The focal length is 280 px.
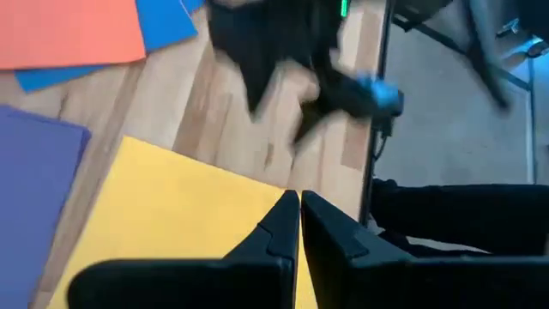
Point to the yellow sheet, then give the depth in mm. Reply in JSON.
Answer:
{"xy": [171, 214], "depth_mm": 364}

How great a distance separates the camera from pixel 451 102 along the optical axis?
187.0 cm

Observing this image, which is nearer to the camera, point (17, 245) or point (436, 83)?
point (17, 245)

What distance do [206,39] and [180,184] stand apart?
227 mm

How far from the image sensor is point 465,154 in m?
1.824

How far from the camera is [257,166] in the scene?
0.425 m

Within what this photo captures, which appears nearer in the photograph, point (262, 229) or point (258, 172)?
point (262, 229)

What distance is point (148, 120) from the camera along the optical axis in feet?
1.241

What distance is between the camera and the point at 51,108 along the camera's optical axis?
339 millimetres

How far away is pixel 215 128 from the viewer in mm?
411

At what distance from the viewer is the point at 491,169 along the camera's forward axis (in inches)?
74.53

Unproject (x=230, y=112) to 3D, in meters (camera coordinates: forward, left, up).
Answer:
(0.423, 0.070, 0.068)

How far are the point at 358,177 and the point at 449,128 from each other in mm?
1674

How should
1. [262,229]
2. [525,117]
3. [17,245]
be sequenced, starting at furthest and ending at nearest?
1. [525,117]
2. [17,245]
3. [262,229]

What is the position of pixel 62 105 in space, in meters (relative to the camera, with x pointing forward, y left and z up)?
(0.344, 0.268, 0.065)

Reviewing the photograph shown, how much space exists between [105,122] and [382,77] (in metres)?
0.488

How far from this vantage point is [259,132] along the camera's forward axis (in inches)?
17.13

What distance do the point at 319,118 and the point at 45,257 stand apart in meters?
0.338
